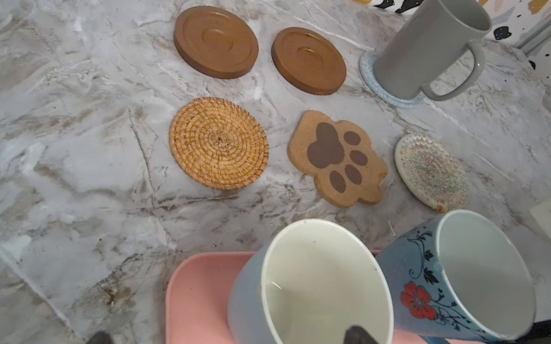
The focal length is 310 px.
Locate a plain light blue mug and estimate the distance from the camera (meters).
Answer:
[245, 313], 0.185 meters

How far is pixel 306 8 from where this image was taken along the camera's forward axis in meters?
0.51

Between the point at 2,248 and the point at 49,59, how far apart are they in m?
0.18

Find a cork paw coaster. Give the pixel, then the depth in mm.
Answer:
(337, 157), 374 mm

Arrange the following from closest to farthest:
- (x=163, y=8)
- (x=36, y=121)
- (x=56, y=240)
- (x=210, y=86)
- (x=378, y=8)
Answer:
(x=56, y=240) → (x=36, y=121) → (x=210, y=86) → (x=163, y=8) → (x=378, y=8)

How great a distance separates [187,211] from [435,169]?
1.073 feet

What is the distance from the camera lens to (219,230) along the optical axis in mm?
280

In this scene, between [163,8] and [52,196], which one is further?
[163,8]

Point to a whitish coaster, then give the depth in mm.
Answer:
(429,171), 430 mm

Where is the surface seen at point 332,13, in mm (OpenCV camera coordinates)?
(90, -246, 532)

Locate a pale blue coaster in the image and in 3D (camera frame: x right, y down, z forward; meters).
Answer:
(372,80), at (0.136, -0.125, 0.476)

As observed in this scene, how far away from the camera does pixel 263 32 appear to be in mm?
437

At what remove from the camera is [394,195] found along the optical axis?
0.39 m

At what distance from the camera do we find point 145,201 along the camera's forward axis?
0.26m

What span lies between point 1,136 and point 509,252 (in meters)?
0.40

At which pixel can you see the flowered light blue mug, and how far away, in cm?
(422, 298), 22.0 cm

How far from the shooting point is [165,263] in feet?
0.81

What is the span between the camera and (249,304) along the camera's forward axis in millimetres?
178

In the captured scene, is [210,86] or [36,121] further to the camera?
[210,86]

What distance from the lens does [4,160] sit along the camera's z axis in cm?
22.6

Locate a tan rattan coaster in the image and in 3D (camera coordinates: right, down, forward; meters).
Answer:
(219, 143), at (-0.060, -0.028, 0.317)

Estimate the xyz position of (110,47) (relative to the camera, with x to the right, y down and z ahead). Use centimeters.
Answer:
(-18.4, -13.0, 31.9)

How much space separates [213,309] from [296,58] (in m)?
0.31
